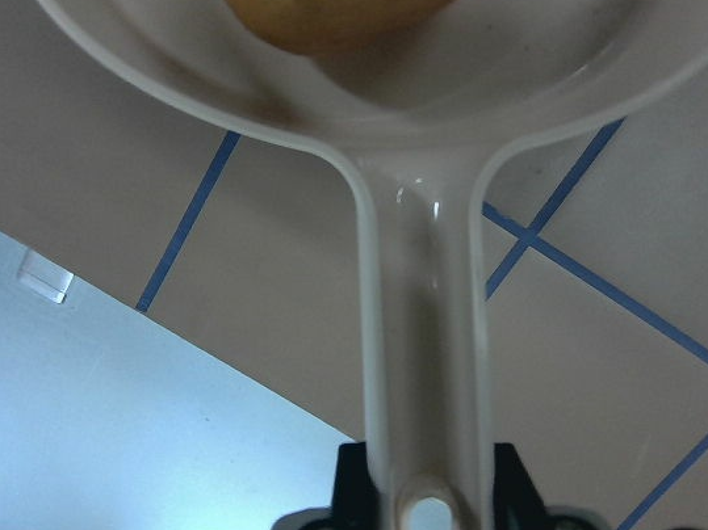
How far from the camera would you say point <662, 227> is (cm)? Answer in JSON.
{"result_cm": 46.1}

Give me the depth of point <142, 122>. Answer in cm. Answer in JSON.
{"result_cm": 48.4}

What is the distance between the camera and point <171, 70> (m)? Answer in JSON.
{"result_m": 0.182}

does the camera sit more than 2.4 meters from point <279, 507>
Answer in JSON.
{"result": false}

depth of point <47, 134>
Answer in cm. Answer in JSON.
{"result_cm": 49.6}

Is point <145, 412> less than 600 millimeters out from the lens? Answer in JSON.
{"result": false}

